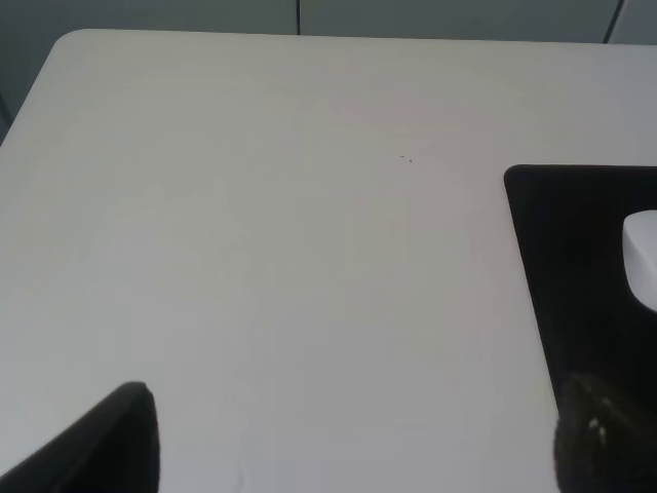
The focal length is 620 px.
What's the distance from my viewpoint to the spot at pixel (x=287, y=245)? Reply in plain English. From the lens, the spot at pixel (x=287, y=245) is about 487 millimeters away.
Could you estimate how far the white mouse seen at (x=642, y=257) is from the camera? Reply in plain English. The depth of the white mouse seen at (x=642, y=257) is 459 millimeters.
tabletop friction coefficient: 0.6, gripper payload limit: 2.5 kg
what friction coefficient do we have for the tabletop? 0.6
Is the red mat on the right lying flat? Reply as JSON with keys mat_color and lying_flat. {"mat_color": "black", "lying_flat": true}
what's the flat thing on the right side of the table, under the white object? a black mat, likely a mouse pad
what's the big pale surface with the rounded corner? a tabletop
